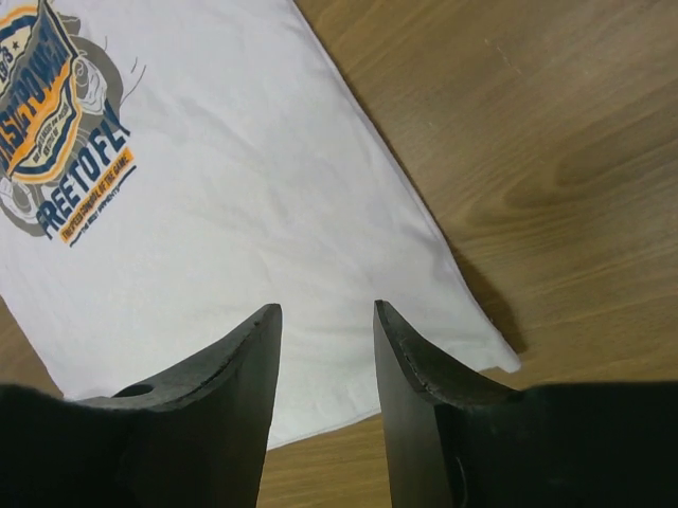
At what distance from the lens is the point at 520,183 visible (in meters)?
0.190

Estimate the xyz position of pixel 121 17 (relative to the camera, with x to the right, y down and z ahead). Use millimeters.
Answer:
(-148, -161, 279)

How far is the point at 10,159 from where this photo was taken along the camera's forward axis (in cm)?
40.7

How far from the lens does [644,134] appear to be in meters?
0.163

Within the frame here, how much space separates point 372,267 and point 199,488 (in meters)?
0.181

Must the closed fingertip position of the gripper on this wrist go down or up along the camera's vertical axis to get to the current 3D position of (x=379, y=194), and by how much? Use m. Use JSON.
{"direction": "up", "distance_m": 0.053}

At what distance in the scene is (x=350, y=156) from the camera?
0.227 m

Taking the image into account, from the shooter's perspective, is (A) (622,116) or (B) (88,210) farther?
(B) (88,210)

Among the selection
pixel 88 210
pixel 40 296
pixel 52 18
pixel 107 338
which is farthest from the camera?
pixel 40 296

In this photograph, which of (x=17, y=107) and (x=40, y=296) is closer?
(x=17, y=107)

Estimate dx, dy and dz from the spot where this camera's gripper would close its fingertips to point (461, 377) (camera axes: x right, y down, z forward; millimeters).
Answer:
(28, 4, -69)

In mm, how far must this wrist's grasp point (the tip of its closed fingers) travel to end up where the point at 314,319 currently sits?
129

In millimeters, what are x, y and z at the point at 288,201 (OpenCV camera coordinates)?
(-32, -34, 257)

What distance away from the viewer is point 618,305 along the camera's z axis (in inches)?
7.32

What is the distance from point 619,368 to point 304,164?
191 mm

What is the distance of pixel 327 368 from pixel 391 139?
0.156m

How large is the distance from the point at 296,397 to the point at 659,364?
221 mm

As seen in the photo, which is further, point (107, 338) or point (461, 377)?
point (107, 338)

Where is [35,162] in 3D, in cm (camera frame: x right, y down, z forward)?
(-28.6, -8.8, 38.7)

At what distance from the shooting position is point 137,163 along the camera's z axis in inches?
12.44

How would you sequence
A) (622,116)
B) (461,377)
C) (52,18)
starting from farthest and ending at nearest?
1. (52,18)
2. (622,116)
3. (461,377)

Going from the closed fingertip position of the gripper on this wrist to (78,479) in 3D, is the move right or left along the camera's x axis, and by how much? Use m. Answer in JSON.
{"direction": "left", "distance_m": 0.021}

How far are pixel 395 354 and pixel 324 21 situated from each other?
185 mm

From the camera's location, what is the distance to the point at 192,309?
0.338 metres

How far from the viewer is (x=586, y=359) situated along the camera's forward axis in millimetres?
200

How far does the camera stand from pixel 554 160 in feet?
0.592

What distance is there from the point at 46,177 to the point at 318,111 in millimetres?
306
